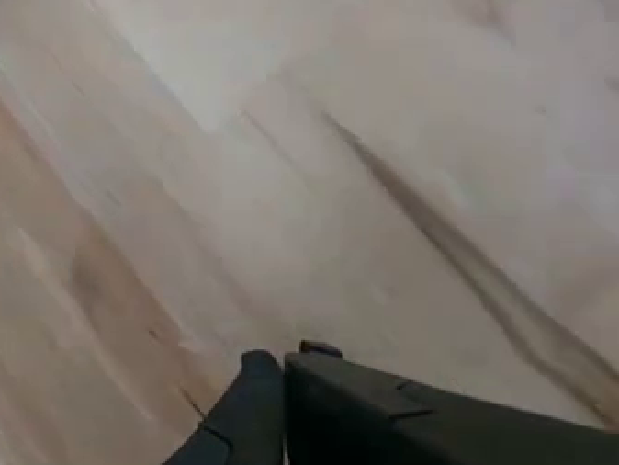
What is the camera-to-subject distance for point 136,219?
0.12 m

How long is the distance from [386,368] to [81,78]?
86mm

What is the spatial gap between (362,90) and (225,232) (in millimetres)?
37

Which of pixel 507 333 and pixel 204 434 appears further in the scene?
pixel 507 333

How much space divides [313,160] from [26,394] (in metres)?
0.08

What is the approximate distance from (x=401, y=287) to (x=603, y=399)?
3.9 cm

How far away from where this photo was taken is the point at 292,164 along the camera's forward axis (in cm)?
11.7

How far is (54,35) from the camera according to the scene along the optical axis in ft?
0.40

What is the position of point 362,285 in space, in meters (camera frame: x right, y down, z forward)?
(0.010, 0.010, 0.114)

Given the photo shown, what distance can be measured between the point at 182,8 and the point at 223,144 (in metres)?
0.03

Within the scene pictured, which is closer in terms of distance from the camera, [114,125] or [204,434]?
[204,434]

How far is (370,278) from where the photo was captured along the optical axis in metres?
0.11

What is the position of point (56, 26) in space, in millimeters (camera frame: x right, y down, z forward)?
(-54, -44, 123)

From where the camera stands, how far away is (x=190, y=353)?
11.7cm

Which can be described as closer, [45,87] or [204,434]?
[204,434]

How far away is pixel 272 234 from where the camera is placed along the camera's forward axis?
117 mm

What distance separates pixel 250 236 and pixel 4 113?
0.06 m

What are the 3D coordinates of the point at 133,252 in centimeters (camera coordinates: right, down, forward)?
(-3.7, 0.4, 11.9)

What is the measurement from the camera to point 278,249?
0.12m

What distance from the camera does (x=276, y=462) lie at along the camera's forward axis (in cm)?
6.5

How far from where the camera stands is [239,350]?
0.12 metres
